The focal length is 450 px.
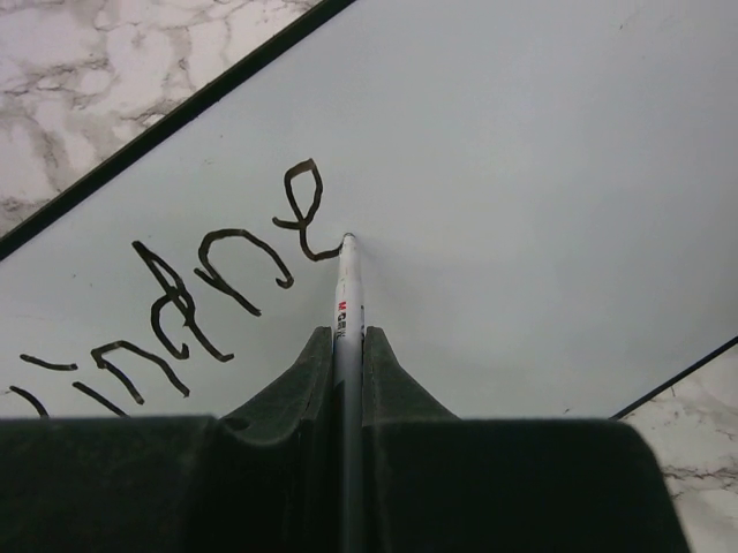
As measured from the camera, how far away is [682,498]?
30.2 cm

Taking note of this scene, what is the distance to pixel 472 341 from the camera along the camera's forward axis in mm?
224

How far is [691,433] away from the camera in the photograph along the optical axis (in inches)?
12.01

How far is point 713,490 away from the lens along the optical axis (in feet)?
0.980

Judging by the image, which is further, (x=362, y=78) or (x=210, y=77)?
(x=210, y=77)

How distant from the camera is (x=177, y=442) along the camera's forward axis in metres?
0.036

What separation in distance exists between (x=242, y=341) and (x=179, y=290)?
0.034m

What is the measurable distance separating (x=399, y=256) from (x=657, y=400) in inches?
9.55

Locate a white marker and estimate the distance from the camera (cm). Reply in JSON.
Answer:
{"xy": [348, 288], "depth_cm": 15.8}

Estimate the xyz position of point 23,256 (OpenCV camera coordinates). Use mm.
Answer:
(-119, -8, 153)

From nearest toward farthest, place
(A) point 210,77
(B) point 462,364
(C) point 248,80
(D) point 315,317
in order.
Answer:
(C) point 248,80 → (D) point 315,317 → (B) point 462,364 → (A) point 210,77

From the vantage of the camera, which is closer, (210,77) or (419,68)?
(419,68)

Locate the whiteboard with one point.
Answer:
(519, 149)

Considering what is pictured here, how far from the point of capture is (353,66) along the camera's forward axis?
0.149 meters

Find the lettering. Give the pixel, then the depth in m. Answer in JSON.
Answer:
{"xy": [189, 308], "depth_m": 0.178}

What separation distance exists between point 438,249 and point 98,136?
1.328 ft

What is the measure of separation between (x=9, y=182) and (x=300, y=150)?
455 mm

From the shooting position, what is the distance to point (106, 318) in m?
0.171

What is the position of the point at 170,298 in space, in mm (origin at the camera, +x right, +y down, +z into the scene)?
(-78, 8, 174)

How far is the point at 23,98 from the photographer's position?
1.519 feet
